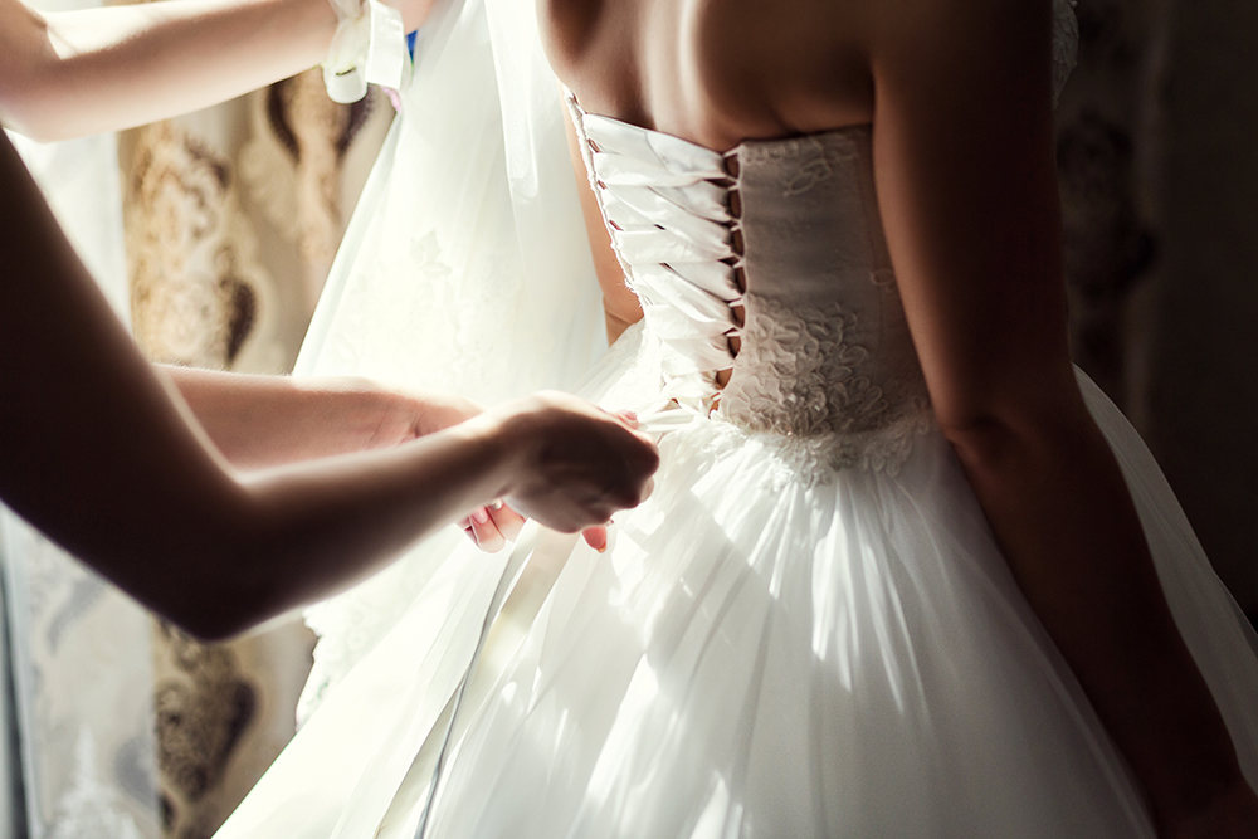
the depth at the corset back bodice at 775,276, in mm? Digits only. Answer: 658
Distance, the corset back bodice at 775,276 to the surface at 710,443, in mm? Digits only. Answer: 132
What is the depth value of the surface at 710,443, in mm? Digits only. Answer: 731
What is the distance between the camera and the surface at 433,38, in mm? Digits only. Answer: 885
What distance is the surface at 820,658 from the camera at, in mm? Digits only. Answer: 610
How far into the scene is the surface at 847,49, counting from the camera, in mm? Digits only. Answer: 558
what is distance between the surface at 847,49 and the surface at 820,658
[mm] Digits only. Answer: 331
